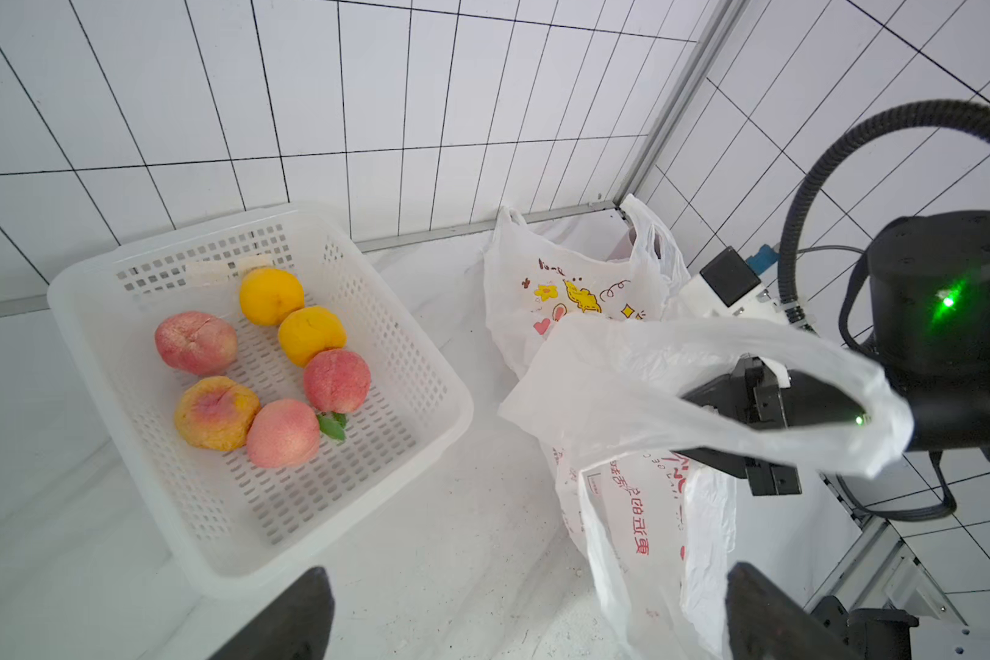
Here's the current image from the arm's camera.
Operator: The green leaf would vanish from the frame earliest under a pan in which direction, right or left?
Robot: Right.
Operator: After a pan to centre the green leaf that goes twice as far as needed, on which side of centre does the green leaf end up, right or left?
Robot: Right.
